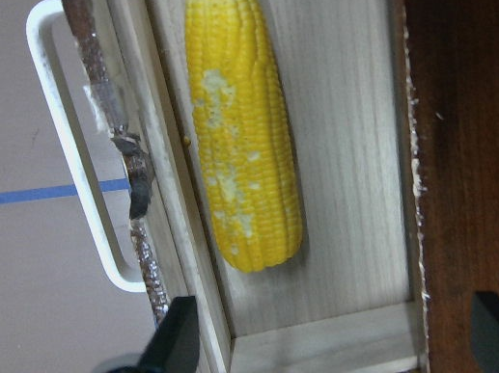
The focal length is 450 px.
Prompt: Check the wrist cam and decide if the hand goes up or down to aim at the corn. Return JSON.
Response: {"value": "up"}

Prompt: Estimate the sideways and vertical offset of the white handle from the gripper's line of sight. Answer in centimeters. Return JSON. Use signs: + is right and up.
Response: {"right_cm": -14.1, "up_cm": 9.4}

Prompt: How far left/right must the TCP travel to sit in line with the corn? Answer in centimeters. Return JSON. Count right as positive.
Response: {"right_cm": -4.2}

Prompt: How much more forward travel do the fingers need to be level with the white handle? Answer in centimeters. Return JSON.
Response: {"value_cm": 7.6}

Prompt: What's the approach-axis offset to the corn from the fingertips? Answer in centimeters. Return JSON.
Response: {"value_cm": 6.7}

